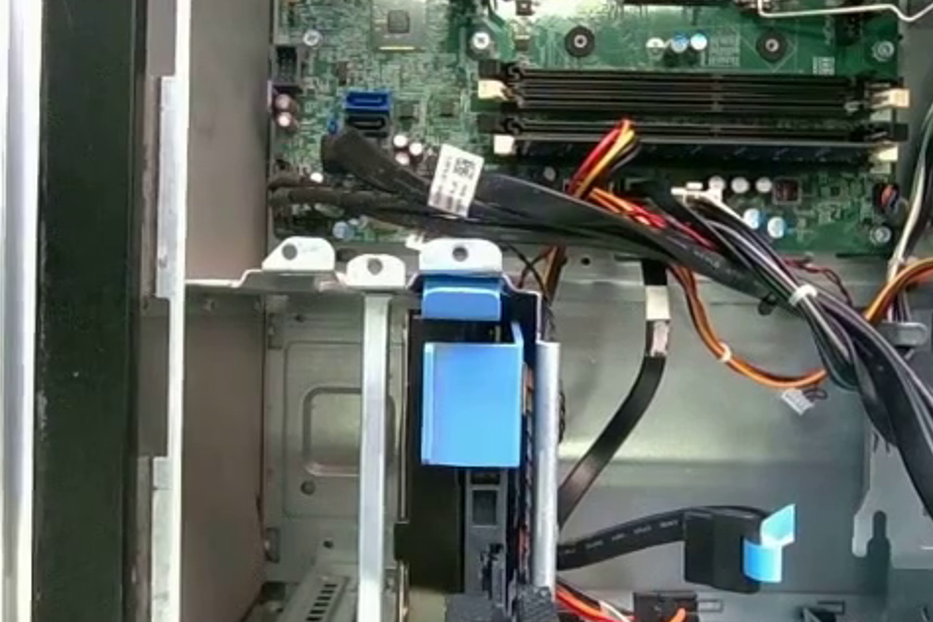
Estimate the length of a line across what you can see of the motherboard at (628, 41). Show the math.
Real size ≈ 24.3 cm
Edge pixels: (276, 41), (898, 41)
Apparent size = 898 − 276 = 622 px
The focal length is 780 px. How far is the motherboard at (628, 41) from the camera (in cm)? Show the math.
Depth = focal length × real size / apparent size = 780 × 24.3 / 622 = 30.5 cm
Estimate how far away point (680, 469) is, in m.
0.322
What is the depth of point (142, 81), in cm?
15.2
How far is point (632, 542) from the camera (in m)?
0.217
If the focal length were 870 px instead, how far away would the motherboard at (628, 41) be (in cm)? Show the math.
Depth = focal length × real size / apparent size = 870 × 24.3 / 622 = 34.0 cm
